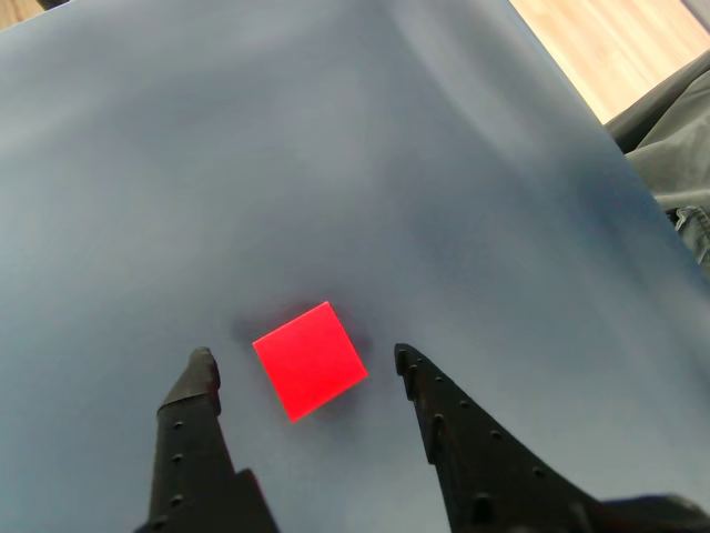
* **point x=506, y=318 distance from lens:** 16.0 cm
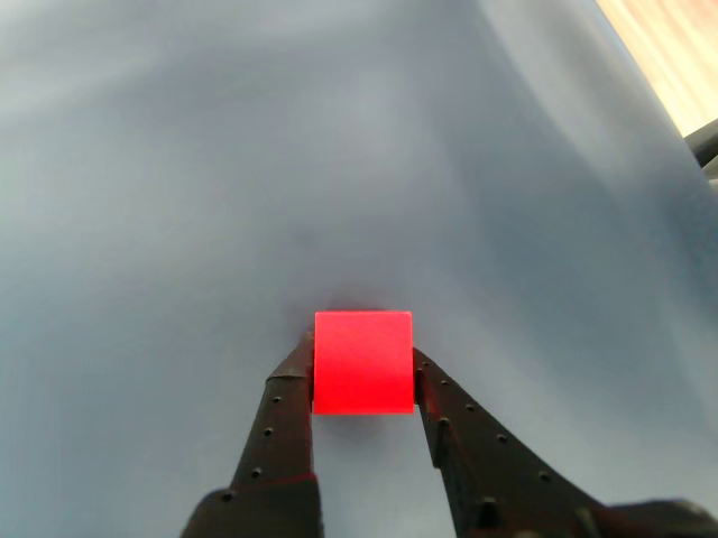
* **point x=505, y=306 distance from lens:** 15.6 cm
